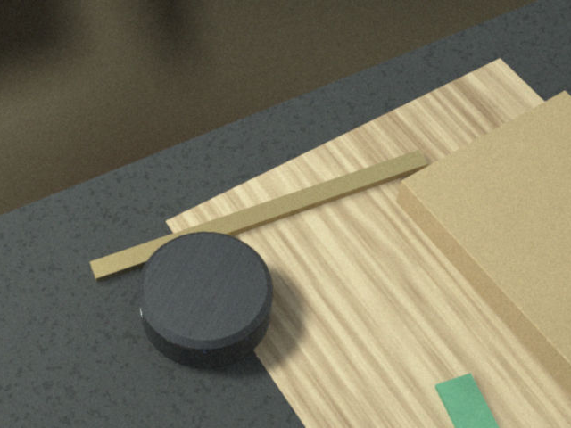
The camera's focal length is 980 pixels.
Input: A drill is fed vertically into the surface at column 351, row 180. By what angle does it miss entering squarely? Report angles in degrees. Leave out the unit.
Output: 0
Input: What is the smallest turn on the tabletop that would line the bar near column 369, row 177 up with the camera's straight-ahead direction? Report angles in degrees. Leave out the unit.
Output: 61
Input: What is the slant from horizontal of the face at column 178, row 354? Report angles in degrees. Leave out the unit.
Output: 90
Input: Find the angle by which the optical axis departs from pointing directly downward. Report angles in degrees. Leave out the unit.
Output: 34
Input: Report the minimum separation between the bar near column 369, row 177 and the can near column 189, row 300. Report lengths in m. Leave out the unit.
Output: 0.005
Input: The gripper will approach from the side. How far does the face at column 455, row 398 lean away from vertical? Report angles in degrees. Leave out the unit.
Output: 90
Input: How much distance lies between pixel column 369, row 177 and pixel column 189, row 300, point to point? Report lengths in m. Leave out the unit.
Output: 0.172
